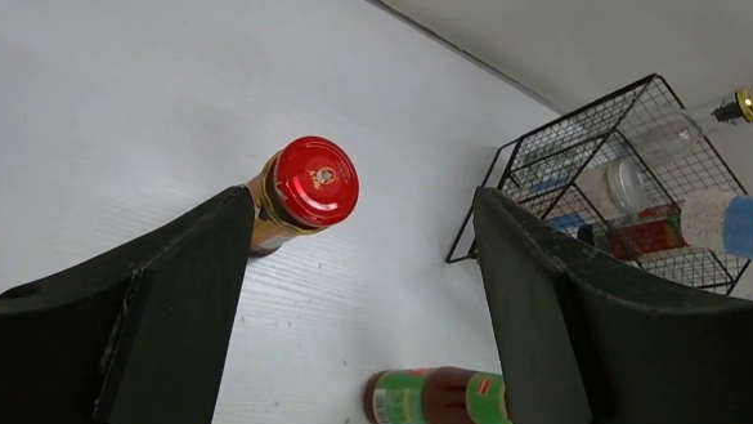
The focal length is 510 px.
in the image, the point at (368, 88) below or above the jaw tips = above
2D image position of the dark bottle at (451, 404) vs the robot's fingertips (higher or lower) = lower
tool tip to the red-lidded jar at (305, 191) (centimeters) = 19.3
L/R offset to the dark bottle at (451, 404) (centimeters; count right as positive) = 5.8
